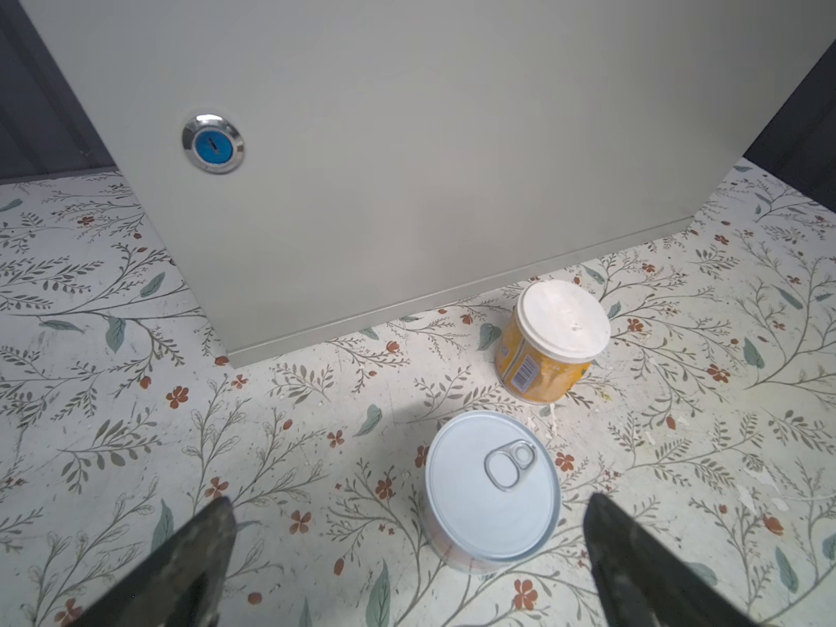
between the pull-tab lid seen at (492,484) and the yellow can which is further from camera

The yellow can.

How wide does the pull-tab lid seen at (492,484) measure? Use centimetres. A rough figure will do.

7 cm.

How far is it from the yellow can seen at (555,336) over to the pull-tab lid seen at (492,484)? Use centimetres. A rough figure will do.

10 cm.

